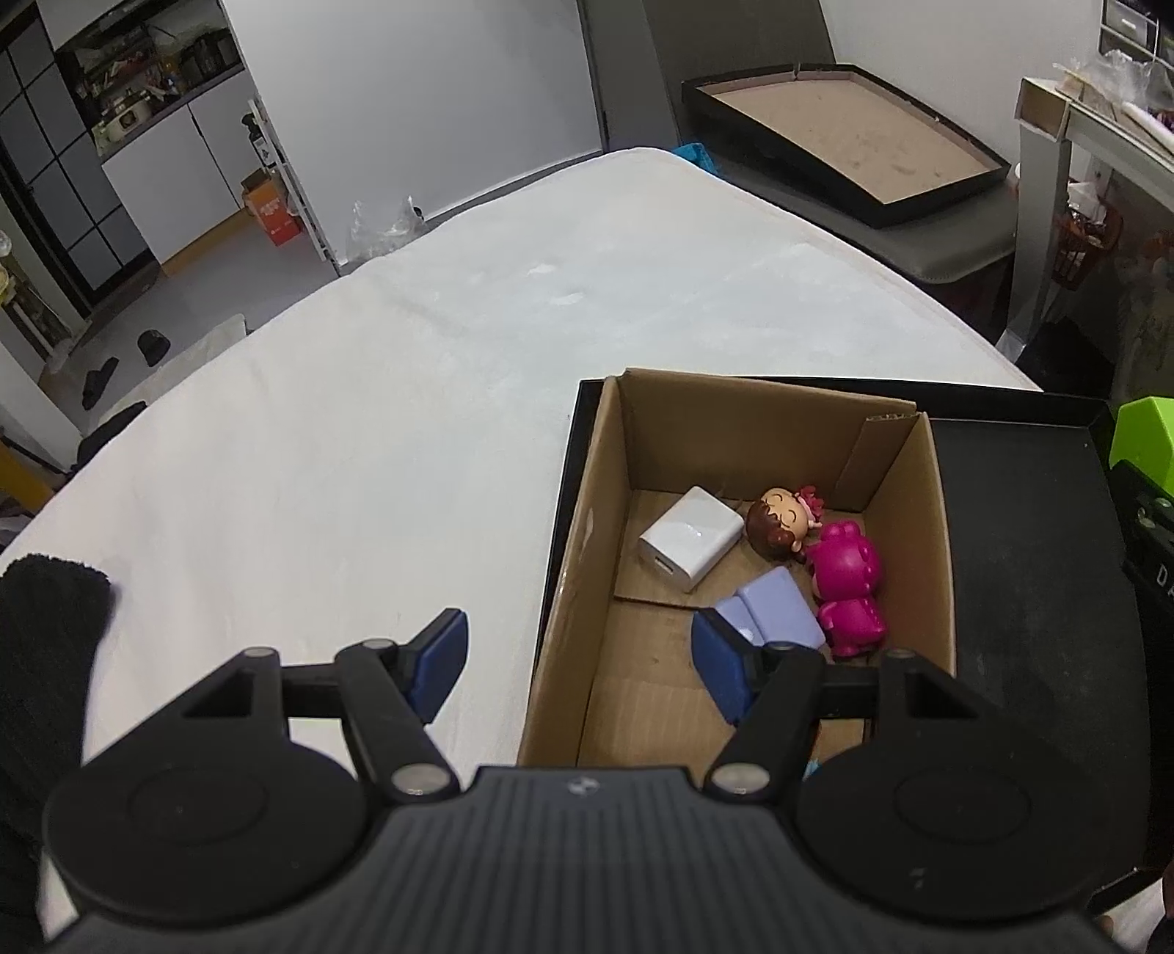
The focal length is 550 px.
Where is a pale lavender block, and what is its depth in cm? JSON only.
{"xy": [778, 613], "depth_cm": 22.7}
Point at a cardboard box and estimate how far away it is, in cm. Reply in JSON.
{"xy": [734, 426], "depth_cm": 25.8}
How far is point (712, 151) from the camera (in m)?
0.621
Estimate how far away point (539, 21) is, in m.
1.084
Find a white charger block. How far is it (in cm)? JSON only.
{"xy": [690, 540], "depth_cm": 27.2}
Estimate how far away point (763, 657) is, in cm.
9.9
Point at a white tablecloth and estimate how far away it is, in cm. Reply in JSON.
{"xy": [331, 441], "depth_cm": 40.8}
